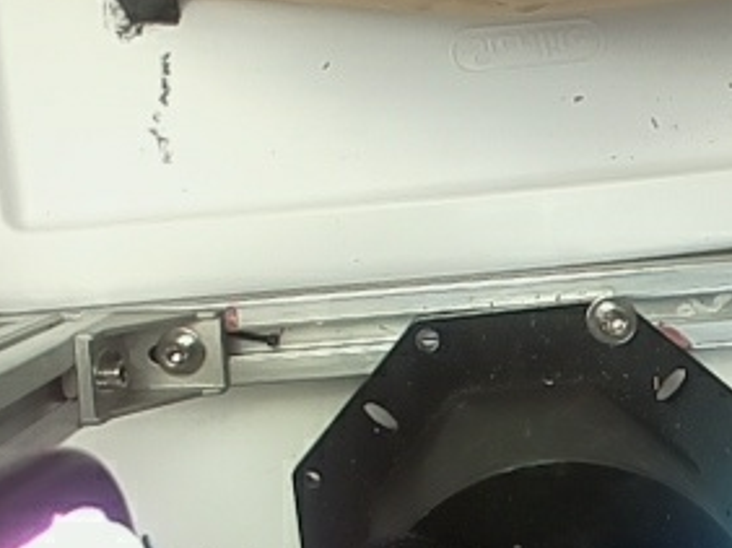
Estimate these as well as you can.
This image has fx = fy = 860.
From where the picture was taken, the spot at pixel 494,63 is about 28.3 centimeters away.
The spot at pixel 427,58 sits 28.5 centimeters from the camera.
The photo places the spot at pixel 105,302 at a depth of 29.9 centimeters.
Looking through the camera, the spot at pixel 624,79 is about 28.1 centimeters away.
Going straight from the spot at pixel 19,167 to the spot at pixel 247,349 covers 10.0 centimeters.
